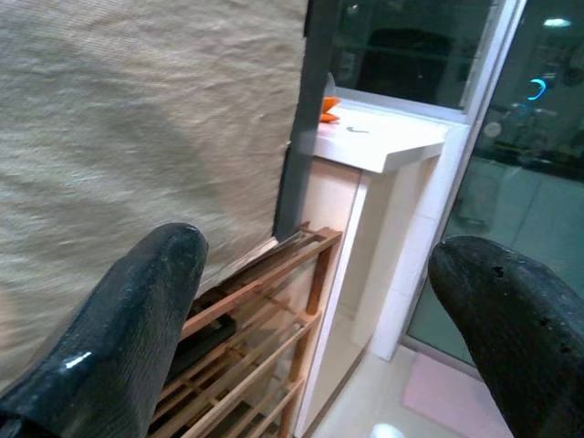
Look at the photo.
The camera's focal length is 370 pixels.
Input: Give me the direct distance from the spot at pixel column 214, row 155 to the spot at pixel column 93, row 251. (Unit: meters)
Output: around 0.136 m
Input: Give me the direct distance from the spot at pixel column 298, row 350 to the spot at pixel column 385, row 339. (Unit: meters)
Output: around 0.556 m
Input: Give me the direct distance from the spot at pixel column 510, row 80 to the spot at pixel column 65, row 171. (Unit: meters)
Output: around 1.186 m
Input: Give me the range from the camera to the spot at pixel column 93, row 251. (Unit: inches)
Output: around 10.4 in
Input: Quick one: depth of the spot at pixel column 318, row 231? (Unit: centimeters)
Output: around 68.8 cm
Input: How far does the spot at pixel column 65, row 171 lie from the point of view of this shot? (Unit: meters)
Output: around 0.235 m
